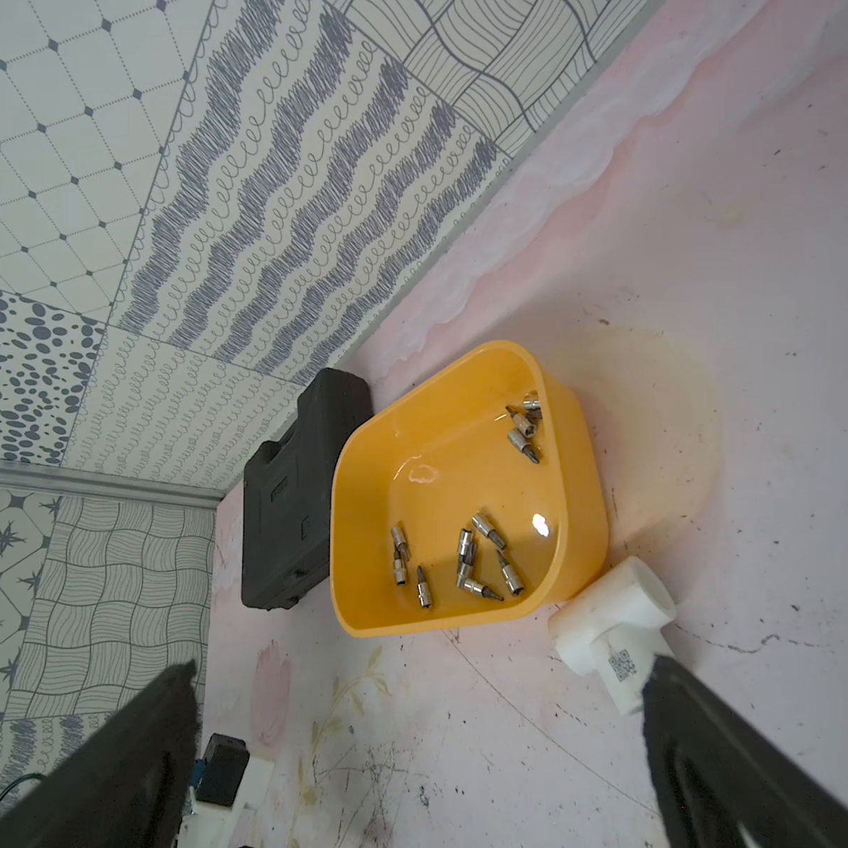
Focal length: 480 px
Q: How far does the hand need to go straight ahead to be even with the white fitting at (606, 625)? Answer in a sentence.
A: Projected onto the approach axis, the distance from the fingertips to the white fitting at (606, 625) comes to 0.113 m.
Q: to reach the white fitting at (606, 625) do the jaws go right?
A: yes
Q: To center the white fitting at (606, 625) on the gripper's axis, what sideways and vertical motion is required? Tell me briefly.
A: Shift 0.099 m to the right and 0.114 m down.
